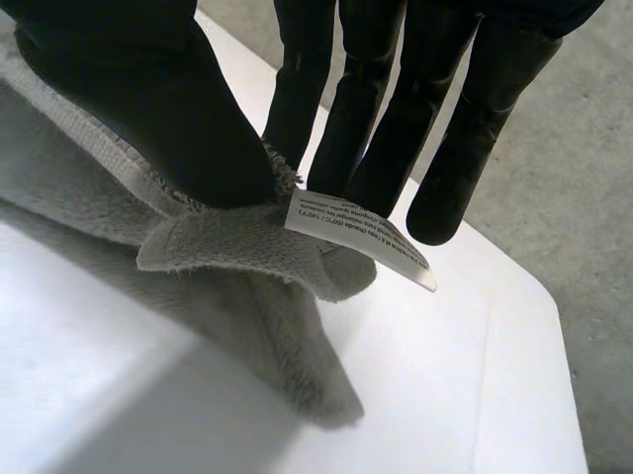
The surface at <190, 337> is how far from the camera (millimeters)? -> 222 millimeters
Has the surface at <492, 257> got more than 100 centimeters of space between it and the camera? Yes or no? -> No
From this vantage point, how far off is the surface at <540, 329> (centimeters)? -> 51.9 centimeters
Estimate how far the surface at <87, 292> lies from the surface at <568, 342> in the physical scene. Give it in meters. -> 0.752 meters
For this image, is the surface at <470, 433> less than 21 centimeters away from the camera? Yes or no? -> No
